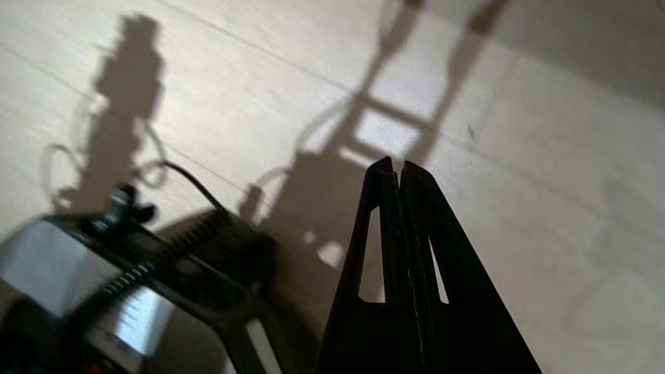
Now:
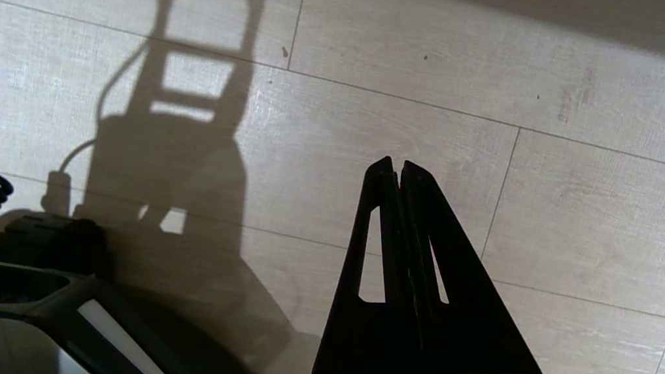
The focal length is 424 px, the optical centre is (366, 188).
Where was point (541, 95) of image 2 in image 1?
out of view
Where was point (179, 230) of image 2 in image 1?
[333, 263]
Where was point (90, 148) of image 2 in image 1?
[286, 175]
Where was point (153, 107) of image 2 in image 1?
[341, 152]
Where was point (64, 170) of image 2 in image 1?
[262, 187]
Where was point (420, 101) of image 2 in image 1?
[598, 210]
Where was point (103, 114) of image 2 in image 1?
[303, 149]
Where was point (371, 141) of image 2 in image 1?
[532, 236]
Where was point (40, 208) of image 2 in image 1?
[237, 213]
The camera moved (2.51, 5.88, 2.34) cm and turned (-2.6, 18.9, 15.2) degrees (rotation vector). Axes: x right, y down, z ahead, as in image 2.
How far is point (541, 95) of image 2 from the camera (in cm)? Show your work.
Same point in image 1: out of view, so can't triangulate
Depth: about 49.8 cm
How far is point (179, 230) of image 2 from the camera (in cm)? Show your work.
Same point in image 1: (333, 263)
Lens distortion: small
Corrected for the turn = (333, 263) rotated by (2.6, -18.9, -15.2) degrees = (206, 274)
Shift in y = 274 - 230 = 44 px
Pixels from centre = 274 - 188 = 86 px
Depth = (focal length * move down - pixels from centre * move ahead) / shift = (424 * 5.88 - 86 * 2.34) / 44 = (2493.12 - 201.24) / 44 = 2291.88 / 44 = 52.1 cm
